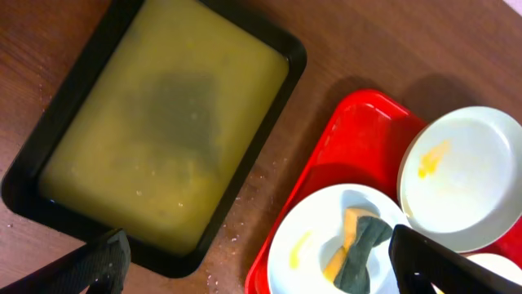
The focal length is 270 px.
Operator: whats the distance gripper tips -> the white plate @ x=314, y=216
A. 13.8 centimeters
B. 23.7 centimeters
Robot: B
Operator: Lateral offset, tool tip to the red tray @ x=372, y=129?
A. left: 14.0 centimeters
B. right: 14.0 centimeters
Robot: B
Operator: Tell me the sideways offset of the black tray @ x=28, y=204 relative to the end effector.
A. left: 21.5 centimeters
B. right: 21.5 centimeters
Robot: A
Operator: What is the remaining forward travel for the fingers to reach the black tray @ x=28, y=204?
A. 12.2 centimeters
B. 18.0 centimeters
Robot: A
Operator: How far must I push the gripper forward so the fingertips line up with the red tray @ x=372, y=129?
A. 11.9 centimeters
B. 24.1 centimeters
C. 5.9 centimeters
Robot: B
